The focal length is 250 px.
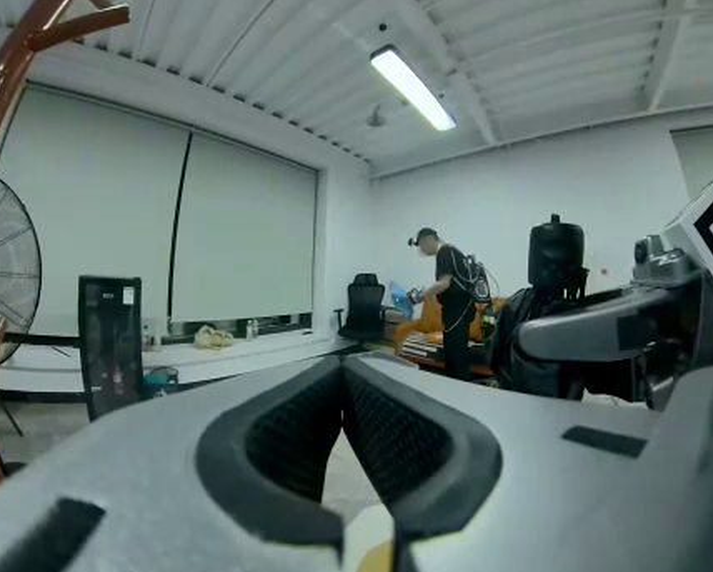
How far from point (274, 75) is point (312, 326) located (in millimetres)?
2962

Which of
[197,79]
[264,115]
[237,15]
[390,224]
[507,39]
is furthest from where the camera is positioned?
[390,224]

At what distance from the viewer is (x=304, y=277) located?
320.9 centimetres

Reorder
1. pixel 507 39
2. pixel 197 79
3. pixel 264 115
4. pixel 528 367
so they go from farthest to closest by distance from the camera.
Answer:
pixel 264 115, pixel 197 79, pixel 507 39, pixel 528 367

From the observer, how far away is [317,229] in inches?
128.25

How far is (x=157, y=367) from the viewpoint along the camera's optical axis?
1.752 meters

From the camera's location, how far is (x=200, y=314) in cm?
225.6

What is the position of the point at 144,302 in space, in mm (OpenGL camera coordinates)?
(-1879, -232, -1845)

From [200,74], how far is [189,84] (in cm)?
18.4

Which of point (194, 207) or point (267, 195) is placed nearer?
point (194, 207)

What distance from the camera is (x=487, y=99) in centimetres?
193.9

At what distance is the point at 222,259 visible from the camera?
2.376 m

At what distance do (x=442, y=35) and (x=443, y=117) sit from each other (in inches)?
27.46

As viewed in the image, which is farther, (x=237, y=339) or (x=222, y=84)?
(x=237, y=339)

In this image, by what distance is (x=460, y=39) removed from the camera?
4.111 ft

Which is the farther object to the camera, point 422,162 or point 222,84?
point 422,162

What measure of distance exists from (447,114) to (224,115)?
217.5cm

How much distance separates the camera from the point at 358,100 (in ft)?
6.978

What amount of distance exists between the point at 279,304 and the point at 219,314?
0.735 metres

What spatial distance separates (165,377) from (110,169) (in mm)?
1829

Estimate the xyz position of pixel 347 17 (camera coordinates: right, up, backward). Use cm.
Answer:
(-3.2, 182.5, -112.2)

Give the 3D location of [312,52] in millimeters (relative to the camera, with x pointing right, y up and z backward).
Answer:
(-335, 1842, -1443)

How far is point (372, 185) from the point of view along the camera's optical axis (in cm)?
386.9
